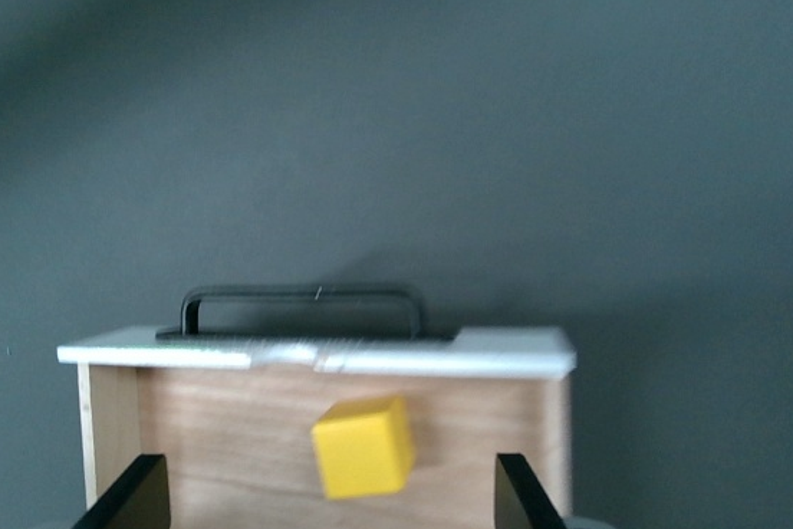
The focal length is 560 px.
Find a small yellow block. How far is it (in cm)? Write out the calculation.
Pixel: (364, 447)
Endpoints: (357, 399), (369, 495)
Size in pixels = sqrt((369 - 357)^2 + (495 - 399)^2) = 97 px
Real size: about 5.8 cm
Distance = focal length * real size / size in pixels = 560 * 5.8 / 97 = 33.5 cm
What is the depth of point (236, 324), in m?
0.502
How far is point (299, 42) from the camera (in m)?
0.452
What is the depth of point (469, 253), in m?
0.452
